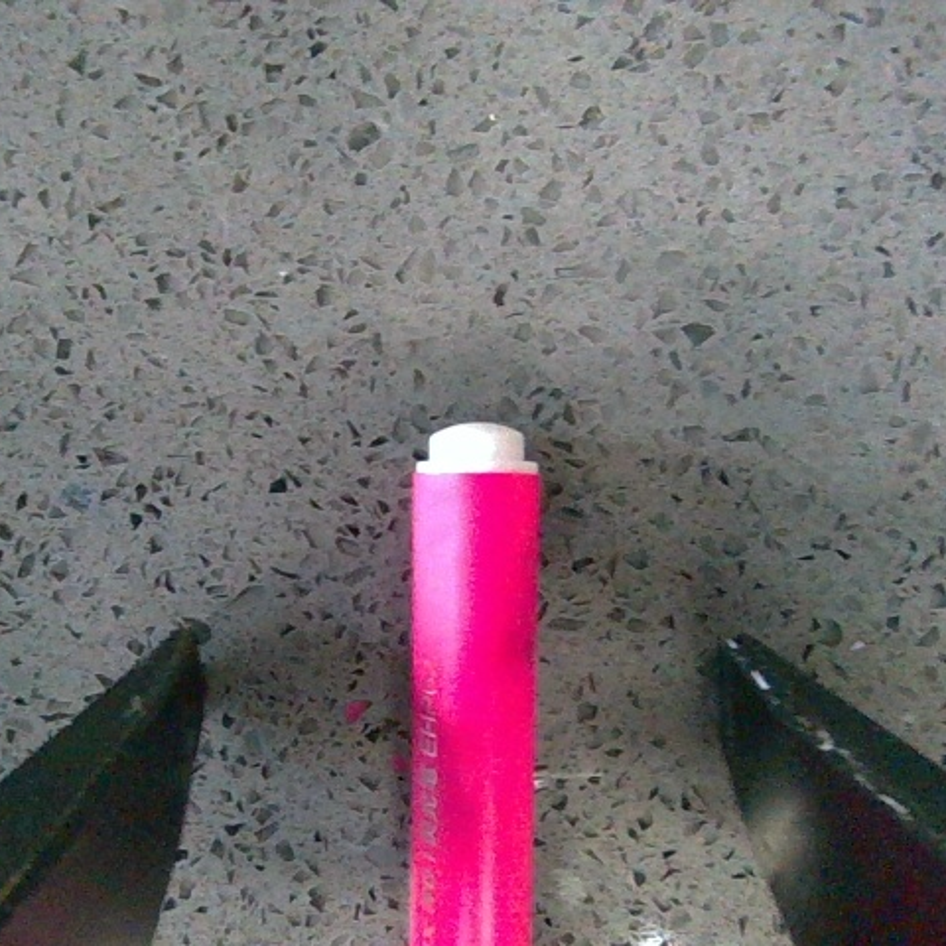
hand move to the pink pen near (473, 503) (cm) = right: 0, then up: 2, then forward: 0
